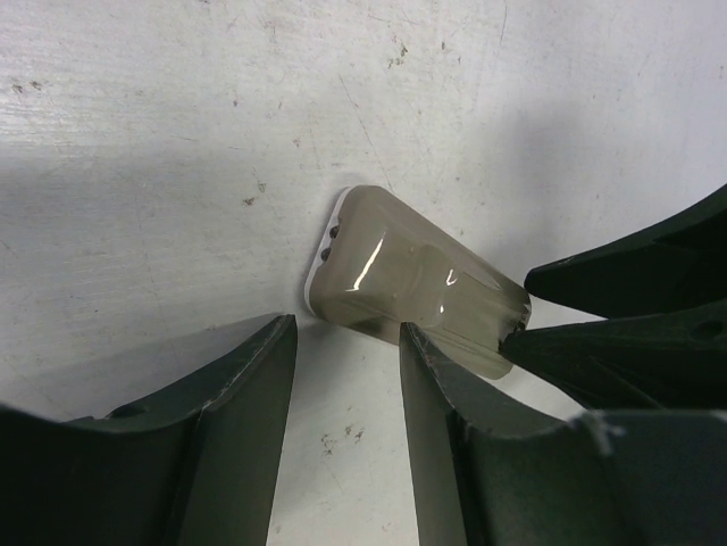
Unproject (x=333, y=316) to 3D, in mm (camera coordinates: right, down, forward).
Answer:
(-9, 13, 148)

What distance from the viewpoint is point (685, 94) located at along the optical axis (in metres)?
0.377

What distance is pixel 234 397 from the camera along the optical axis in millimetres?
84

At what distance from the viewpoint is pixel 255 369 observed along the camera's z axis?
0.099 m

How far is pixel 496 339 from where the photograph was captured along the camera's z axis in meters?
0.202

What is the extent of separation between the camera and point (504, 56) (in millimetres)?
207

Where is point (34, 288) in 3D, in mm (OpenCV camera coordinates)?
(-78, 2, 105)

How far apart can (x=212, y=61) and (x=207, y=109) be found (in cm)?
1.3

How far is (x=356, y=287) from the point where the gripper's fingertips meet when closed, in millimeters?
15

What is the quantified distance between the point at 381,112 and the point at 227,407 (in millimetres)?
124

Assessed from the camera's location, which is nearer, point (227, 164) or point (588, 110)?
point (227, 164)

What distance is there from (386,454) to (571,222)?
18.5 centimetres

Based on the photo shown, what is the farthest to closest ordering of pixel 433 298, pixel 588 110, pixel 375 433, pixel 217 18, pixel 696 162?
pixel 696 162 → pixel 588 110 → pixel 375 433 → pixel 433 298 → pixel 217 18

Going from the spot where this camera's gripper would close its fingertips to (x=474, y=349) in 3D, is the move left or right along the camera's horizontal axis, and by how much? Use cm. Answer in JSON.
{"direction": "right", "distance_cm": 5.4}

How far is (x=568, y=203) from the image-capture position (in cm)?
27.2

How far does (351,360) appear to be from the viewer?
177mm

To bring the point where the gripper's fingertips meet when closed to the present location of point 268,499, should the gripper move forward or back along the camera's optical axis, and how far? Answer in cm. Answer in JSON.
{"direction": "back", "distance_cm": 3.6}

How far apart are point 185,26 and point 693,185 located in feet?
1.620

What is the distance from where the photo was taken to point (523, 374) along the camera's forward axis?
0.274 m

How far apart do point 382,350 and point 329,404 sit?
0.102ft

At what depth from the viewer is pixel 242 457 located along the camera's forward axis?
0.292ft

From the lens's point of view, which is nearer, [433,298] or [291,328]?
[291,328]

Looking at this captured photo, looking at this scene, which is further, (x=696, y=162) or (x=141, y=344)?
(x=696, y=162)

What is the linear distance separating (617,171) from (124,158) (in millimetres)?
316

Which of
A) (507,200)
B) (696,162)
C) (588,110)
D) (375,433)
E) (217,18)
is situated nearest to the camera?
(217,18)

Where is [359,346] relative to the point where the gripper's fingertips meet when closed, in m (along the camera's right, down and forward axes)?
(0.004, 0.010, 0.029)

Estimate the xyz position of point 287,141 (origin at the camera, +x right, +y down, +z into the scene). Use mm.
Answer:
(-23, -44, 142)
